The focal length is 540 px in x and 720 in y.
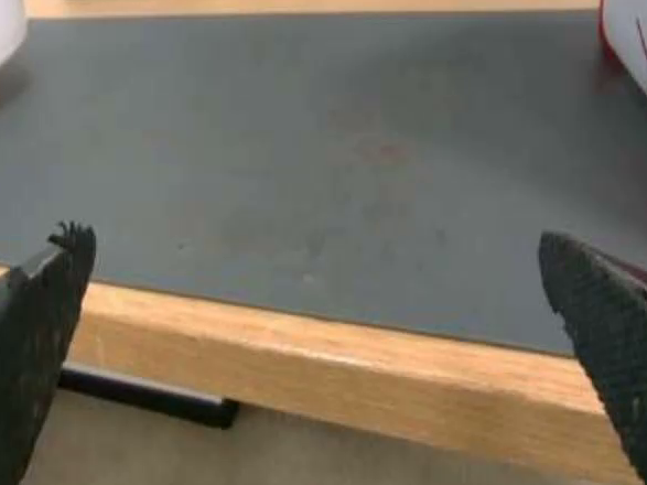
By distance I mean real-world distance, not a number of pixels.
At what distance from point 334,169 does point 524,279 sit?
0.397 feet

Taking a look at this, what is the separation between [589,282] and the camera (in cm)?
11.4

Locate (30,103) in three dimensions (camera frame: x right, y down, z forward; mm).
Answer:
(-248, -89, 435)

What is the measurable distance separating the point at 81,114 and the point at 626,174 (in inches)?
14.65

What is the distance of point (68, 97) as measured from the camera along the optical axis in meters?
0.438

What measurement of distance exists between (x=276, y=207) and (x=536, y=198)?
0.136 metres

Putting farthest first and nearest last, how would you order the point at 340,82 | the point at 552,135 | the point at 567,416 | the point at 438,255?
the point at 340,82
the point at 552,135
the point at 438,255
the point at 567,416

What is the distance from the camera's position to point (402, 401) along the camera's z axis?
0.224 m

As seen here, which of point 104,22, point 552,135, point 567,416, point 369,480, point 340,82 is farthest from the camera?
point 369,480

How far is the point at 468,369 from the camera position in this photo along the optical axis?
217 millimetres

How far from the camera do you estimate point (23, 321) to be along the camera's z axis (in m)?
0.095

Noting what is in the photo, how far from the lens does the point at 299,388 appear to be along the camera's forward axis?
9.27 inches

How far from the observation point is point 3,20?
0.398m

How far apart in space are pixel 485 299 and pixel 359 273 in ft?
0.182

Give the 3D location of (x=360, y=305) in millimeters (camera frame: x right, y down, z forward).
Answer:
(16, 21, 239)

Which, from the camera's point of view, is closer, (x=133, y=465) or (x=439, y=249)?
(x=439, y=249)

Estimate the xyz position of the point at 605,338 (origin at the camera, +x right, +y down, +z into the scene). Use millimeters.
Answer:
(54, 14, 108)

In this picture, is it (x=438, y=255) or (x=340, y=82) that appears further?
(x=340, y=82)

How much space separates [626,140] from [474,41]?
0.173 m

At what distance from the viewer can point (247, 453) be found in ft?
3.909

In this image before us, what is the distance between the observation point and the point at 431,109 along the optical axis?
1.227 feet

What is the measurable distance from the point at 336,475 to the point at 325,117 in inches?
34.57

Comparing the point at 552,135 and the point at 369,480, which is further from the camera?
the point at 369,480
